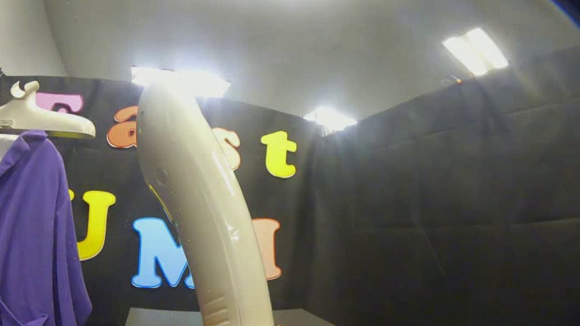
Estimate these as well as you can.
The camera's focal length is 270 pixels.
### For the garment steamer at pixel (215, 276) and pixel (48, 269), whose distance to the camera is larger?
Pixel (48, 269) is deeper.

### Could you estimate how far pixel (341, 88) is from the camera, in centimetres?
It's 335.7 centimetres away.

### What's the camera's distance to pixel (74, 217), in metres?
Estimated at 0.716 metres.

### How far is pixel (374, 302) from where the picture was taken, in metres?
I'd estimate 0.840 metres.

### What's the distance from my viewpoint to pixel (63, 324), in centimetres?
24.3 centimetres, roughly.

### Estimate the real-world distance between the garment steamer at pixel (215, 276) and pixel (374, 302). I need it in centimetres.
About 97.3 centimetres.

